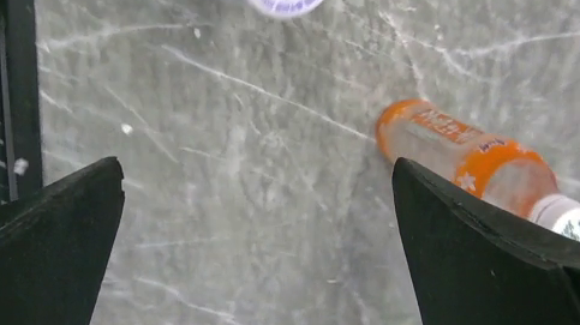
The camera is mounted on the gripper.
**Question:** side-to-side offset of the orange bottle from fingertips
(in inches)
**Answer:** right 5.6

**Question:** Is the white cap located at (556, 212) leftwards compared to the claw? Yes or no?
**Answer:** no

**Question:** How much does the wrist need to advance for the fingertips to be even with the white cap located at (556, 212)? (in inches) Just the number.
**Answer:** 1.7

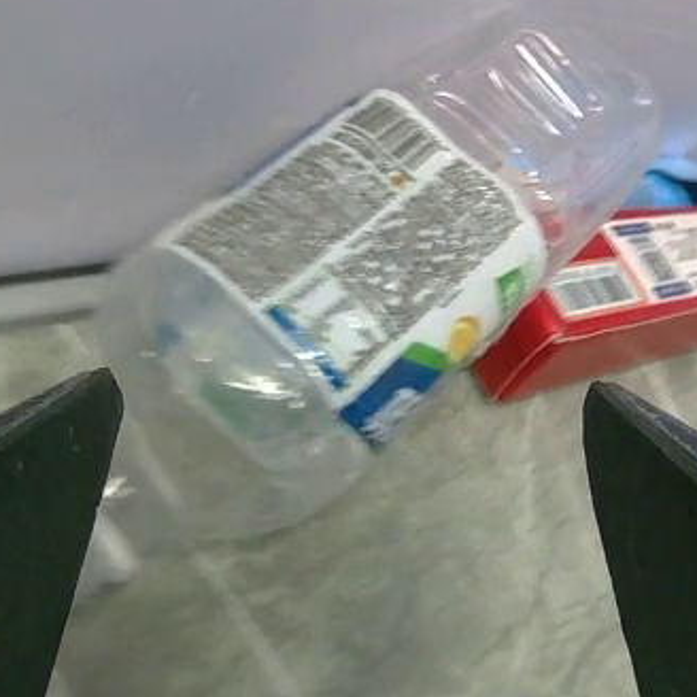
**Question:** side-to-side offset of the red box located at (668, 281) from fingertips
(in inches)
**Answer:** right 4.4

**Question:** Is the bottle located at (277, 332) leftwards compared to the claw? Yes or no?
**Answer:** yes

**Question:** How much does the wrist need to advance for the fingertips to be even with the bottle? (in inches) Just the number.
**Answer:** 0.6

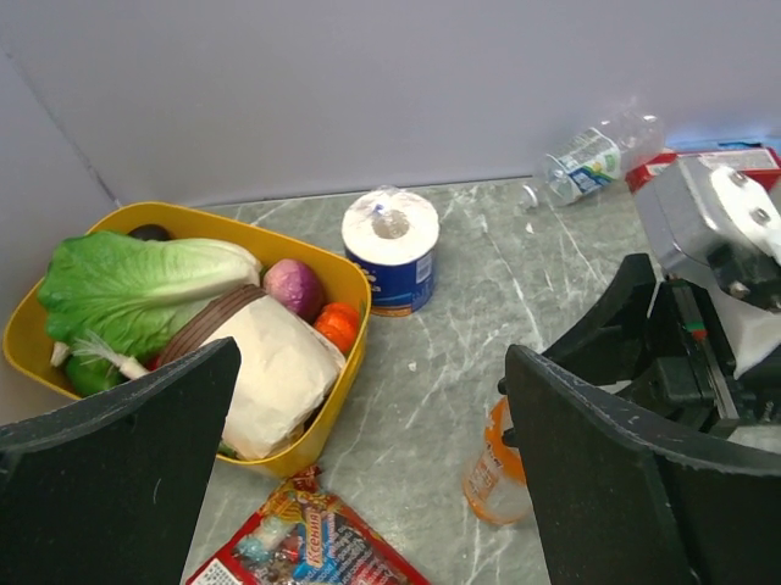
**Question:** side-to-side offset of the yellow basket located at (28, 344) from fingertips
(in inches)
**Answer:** left 12.9

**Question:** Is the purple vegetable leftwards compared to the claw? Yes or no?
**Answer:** yes

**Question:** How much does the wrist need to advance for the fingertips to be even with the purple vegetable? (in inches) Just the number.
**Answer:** 8.5

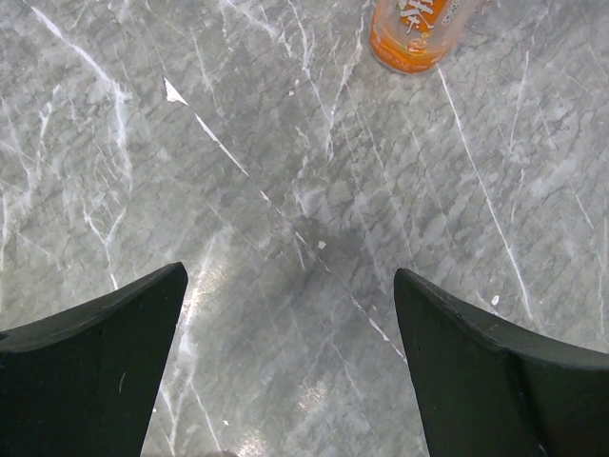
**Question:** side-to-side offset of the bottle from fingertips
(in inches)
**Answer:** right 3.1

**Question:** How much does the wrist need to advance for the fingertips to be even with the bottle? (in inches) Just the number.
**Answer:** 7.3

